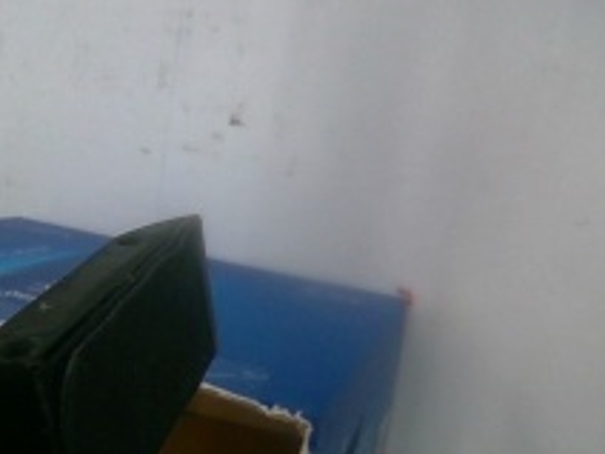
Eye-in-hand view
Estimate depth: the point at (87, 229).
396 mm.
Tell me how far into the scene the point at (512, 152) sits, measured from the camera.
312 mm.
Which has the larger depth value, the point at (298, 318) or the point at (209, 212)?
The point at (209, 212).
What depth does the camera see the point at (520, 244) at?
315 mm.
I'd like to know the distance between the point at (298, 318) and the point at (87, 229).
174 mm.
